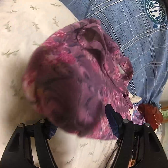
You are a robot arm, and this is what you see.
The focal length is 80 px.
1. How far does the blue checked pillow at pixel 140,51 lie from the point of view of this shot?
9.1 inches or so.
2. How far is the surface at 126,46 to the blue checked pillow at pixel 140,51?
Best guess: 3.0 inches.
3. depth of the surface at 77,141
4.7 inches.
